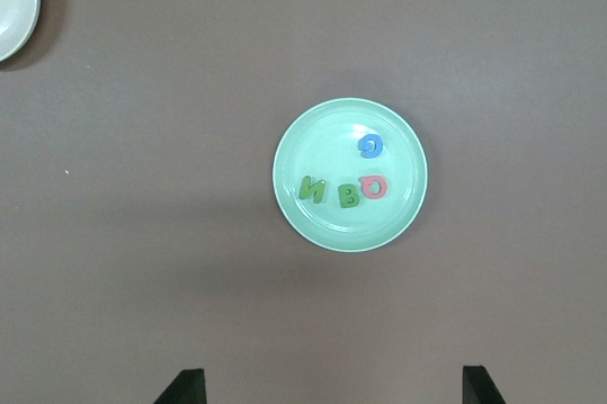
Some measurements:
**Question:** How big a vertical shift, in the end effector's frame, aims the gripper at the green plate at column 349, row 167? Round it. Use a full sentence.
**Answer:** In the gripper frame, the vertical correction needed to align with the green plate is 8 centimetres up.

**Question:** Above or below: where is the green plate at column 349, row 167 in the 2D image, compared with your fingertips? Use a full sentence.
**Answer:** The green plate at column 349, row 167 appears above the fingertips in the 2D image.

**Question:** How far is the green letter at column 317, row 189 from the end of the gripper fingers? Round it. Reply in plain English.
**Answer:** Distance from the fingertips to the green letter at column 317, row 189: 43 centimetres.

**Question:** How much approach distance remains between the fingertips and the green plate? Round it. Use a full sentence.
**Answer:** The remaining forward travel before the fingers are even with the green plate is 43 centimetres.

